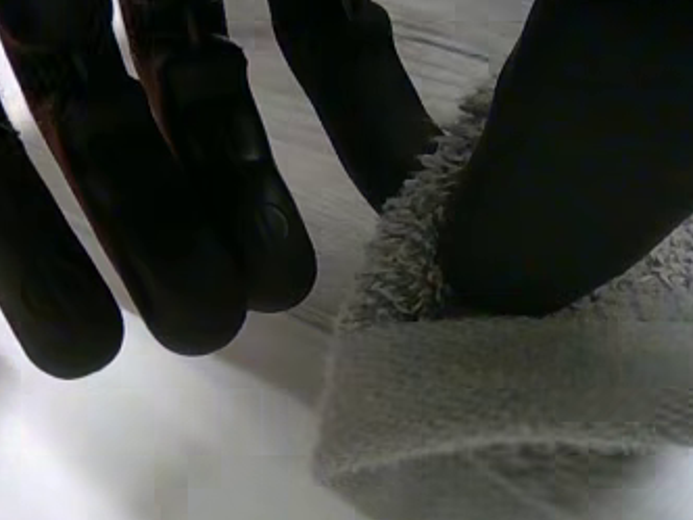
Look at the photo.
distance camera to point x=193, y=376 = 22.3 cm
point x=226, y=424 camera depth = 21.1 cm
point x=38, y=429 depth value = 23.3 cm
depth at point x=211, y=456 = 20.7 cm
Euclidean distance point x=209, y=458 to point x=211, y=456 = 0.1 cm
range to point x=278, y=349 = 21.8 cm
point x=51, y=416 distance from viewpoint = 23.4 cm
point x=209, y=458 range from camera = 20.7 cm
